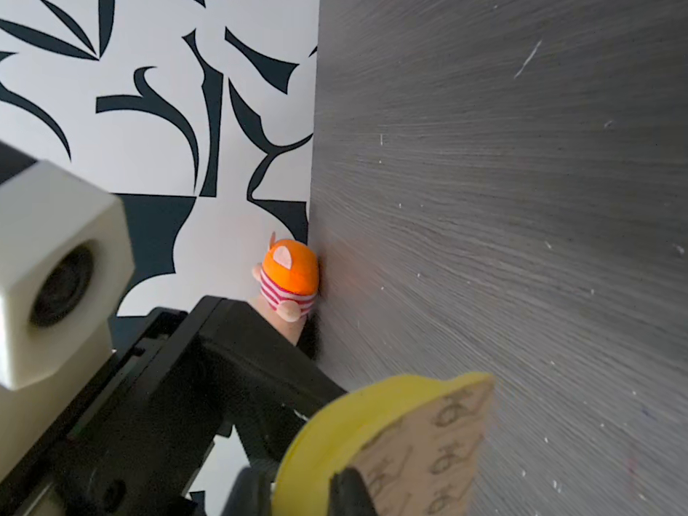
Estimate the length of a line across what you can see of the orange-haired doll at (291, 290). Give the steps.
Real size ≈ 8.2 cm
Edges: (254, 277), (313, 299)
Size in pixels = sqrt((313 - 254)^2 + (299 - 277)^2) = 63 px
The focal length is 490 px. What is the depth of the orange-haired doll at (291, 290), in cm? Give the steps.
Depth = focal length * real size / size in pixels = 490 * 8.2 / 63 = 63.8 cm
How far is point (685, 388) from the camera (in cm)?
16.3
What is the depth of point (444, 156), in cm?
32.3
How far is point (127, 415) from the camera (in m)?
0.138
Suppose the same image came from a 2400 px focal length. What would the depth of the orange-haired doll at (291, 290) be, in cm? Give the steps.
Depth = focal length * real size / size in pixels = 2400 * 8.2 / 63 = 312.4 cm
